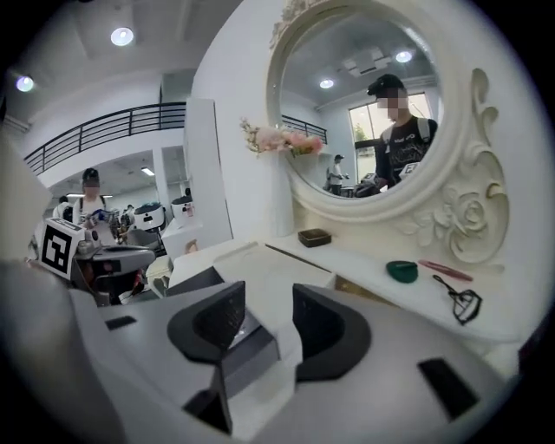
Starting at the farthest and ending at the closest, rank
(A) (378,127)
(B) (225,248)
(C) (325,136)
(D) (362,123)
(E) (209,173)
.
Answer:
(C) (325,136)
(D) (362,123)
(A) (378,127)
(E) (209,173)
(B) (225,248)

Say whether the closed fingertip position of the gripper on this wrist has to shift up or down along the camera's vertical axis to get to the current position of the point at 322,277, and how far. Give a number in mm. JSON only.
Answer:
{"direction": "down", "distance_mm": 41}

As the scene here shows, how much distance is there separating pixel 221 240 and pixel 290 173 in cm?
100.7

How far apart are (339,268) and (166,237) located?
1.161 meters

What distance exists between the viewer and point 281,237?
36.6 centimetres

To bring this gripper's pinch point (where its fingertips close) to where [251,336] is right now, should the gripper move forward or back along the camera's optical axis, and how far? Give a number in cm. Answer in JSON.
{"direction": "forward", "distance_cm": 6.5}

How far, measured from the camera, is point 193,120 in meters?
0.818

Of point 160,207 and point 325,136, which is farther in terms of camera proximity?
point 325,136

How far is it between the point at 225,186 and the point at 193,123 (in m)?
0.600

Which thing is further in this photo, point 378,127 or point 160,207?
point 378,127

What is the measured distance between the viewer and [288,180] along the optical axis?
0.345 m

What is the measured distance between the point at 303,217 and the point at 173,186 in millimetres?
3511

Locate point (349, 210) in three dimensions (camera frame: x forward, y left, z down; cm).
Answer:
(25.9, -16.7, -2.5)

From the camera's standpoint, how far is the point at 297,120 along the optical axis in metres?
3.499

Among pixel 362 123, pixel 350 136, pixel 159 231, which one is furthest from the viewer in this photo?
pixel 350 136

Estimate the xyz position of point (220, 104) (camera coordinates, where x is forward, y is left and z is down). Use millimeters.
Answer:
(749, 392, -884)

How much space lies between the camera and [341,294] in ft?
0.254

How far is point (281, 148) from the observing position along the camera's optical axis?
306 mm

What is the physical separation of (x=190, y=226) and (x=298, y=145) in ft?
3.741

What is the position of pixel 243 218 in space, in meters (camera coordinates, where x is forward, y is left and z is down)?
(0.869, 0.200, -0.026)

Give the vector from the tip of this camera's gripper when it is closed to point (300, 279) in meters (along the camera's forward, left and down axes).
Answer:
(0.104, -0.054, 0.046)

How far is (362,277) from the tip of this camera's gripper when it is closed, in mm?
165

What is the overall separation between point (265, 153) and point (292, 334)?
0.373 m

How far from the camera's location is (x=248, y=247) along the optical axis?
0.353 metres

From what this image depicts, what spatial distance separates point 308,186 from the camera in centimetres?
35.3

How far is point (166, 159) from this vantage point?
244.3cm

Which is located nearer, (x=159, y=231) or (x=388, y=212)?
(x=388, y=212)
